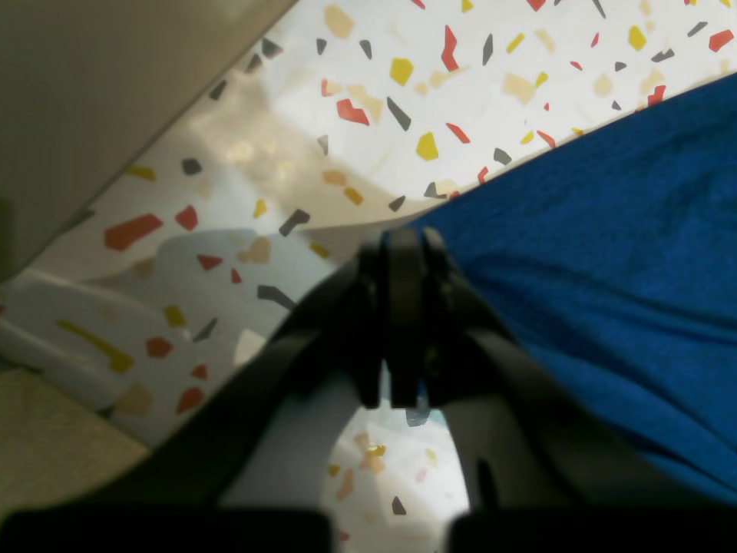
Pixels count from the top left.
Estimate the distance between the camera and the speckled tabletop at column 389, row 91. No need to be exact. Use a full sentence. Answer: The camera sees the speckled tabletop at column 389, row 91 at a depth of 198 mm.
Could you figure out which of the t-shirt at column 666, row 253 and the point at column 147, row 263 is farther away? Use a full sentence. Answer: Of the t-shirt at column 666, row 253 and the point at column 147, row 263, the camera is farther from the t-shirt at column 666, row 253.
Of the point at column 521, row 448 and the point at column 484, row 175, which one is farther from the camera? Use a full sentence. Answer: Comparing the point at column 484, row 175 with the point at column 521, row 448, the object at greater depth is the point at column 484, row 175.
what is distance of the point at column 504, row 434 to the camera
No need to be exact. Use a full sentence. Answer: The depth at the point at column 504, row 434 is 66 mm.
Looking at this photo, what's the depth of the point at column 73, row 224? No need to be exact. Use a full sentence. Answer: The camera sees the point at column 73, row 224 at a depth of 170 mm.
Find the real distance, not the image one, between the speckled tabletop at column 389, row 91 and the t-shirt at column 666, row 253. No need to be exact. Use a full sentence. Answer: distance from the speckled tabletop at column 389, row 91 to the t-shirt at column 666, row 253 is roughly 187 mm
